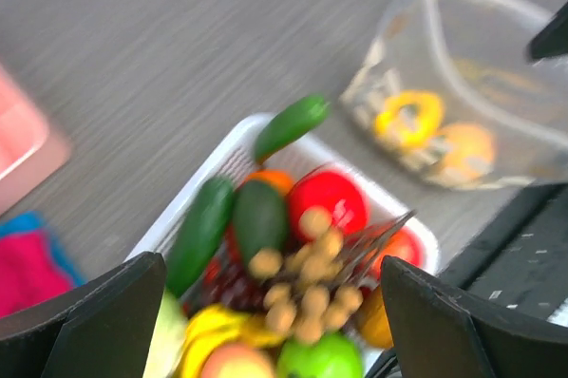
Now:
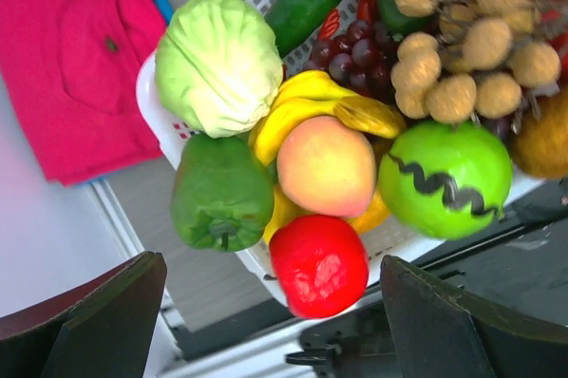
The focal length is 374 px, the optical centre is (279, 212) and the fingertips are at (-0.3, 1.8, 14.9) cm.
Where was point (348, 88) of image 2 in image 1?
[238, 310]
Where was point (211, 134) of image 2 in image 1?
out of view
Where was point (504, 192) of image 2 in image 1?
[357, 377]
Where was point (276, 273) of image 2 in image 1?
out of view
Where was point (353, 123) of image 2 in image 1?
[250, 343]
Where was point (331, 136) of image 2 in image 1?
[237, 362]
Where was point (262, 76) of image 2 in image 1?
[174, 339]
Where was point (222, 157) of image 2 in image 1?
out of view
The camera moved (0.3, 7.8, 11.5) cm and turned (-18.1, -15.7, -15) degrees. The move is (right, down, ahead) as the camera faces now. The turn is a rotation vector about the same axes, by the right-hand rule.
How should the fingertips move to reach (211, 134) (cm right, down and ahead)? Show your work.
In image 1: out of view, so can't triangulate
Estimated depth ~ 27.5 cm
Right of the camera = (x - centre x) * depth / focal length = (211 - 279) * 27.5 / 374 = -5.0 cm
Down from the camera = (y - centre y) * depth / focal length = (134 - 212) * 27.5 / 374 = -5.7 cm
Offset = (right, down, depth) - fingertips = (-5.0, -5.7, 27.5) - (-0.3, 1.8, 14.9) = (-4.7, -7.5, 12.6) cm
If I closed now, would that point be between the fingertips? no
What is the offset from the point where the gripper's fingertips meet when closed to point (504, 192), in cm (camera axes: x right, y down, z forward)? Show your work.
In image 1: (357, 377)
Lens distortion: small
With the camera's turn undone = (357, 377) rotated by (18.1, 15.7, 15) degrees = (428, 285)
Parallax in y = 285 - 192 = 93 px
Pixels from centre = 285 - 212 = 73 px
Depth = (focal length * move down - pixels from centre * move ahead) / parallax = (374 * 7.8 - 73 * 11.5) / 93 = (2917.2 - 839.5) / 93 = 2077.7 / 93 = 22.3 cm
Right of the camera ~ 13.6 cm
Down from the camera ~ -1.2 cm
Offset = (right, down, depth) - fingertips = (13.6, -1.2, 22.3) - (-0.3, 1.8, 14.9) = (13.9, -3.0, 7.4) cm
If I closed now, would that point be between the fingertips? no
